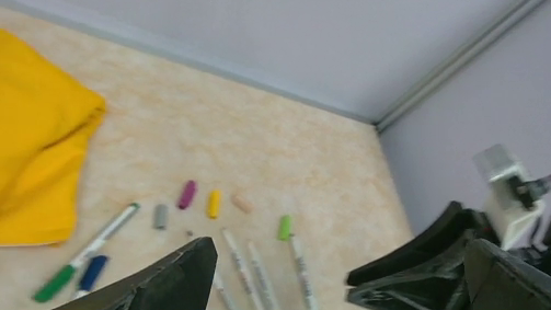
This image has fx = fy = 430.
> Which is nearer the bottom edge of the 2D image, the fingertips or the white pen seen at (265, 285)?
The white pen seen at (265, 285)
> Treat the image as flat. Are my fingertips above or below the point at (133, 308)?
Above
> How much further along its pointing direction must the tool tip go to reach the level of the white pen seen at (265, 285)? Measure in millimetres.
182 mm
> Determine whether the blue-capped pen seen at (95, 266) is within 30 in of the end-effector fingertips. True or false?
True
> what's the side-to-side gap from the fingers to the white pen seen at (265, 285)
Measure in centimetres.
Left: 9.6 cm
